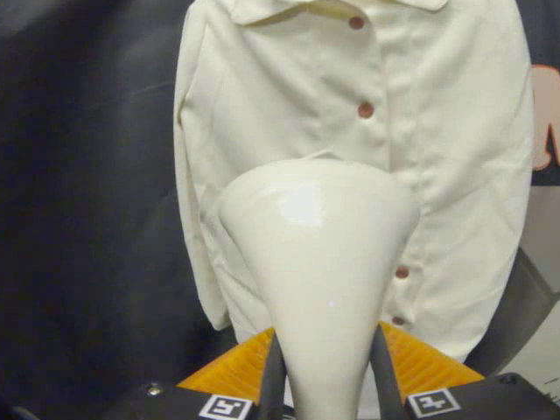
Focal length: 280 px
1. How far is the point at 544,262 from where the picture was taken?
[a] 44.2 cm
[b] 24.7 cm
[b]
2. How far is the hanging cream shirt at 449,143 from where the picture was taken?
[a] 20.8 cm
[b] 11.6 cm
[a]
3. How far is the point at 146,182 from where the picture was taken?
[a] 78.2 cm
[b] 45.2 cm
[b]
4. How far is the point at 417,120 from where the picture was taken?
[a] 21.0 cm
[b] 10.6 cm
[a]
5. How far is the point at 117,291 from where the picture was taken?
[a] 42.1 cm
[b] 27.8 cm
[a]
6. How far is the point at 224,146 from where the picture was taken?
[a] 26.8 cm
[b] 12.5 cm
[a]
